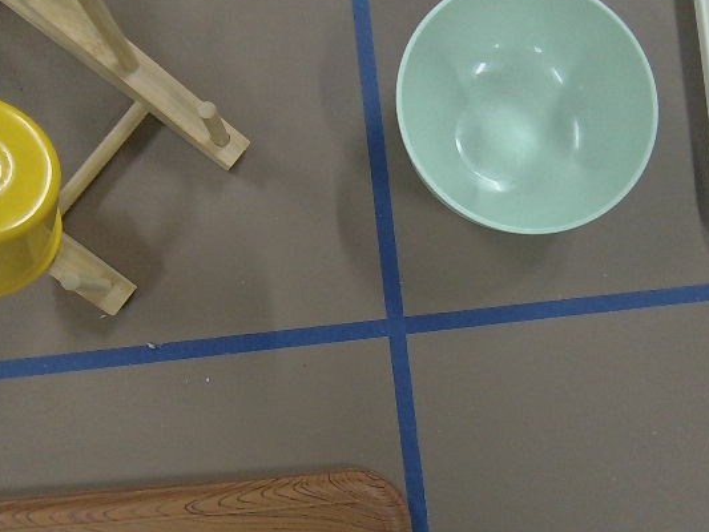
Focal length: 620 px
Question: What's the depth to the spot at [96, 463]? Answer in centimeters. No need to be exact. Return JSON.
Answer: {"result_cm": 34}

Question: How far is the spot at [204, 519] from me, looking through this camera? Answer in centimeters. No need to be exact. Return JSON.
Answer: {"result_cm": 32}

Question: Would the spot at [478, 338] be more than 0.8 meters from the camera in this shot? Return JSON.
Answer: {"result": false}

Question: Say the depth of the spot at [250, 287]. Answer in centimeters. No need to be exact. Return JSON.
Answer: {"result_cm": 35}

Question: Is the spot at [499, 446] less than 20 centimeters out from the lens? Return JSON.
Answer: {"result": false}

